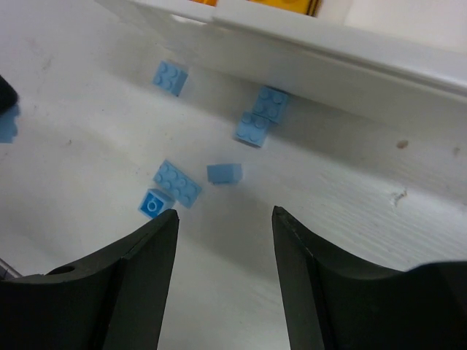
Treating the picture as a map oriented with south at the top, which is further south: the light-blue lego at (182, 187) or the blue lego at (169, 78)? The blue lego
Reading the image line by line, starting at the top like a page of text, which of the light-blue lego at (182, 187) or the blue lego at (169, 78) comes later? The light-blue lego
